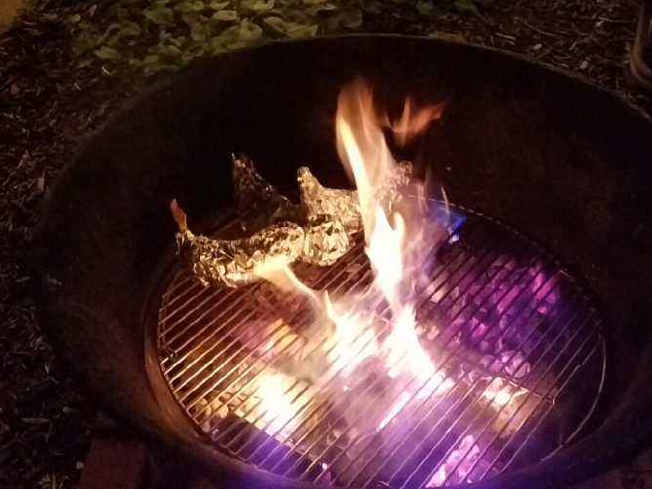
What length does the round grill grate have? Reply in plain English. About 43 cm.
From the image, estimate how long the flame near x=388, y=264 really is. Reply in plain English. It's 35 cm long.
Would a 30 cm slot accommodate the flame near x=388, y=264 widthwise? Reply YES or NO. YES.
The flame near x=388, y=264 is how far from the camera? Reply in plain English. The camera is 122 cm from the flame near x=388, y=264.
What distance is there between the flame near x=388, y=264 and the round grill grate near x=437, y=417? Reply in plain English. I get 20 cm.
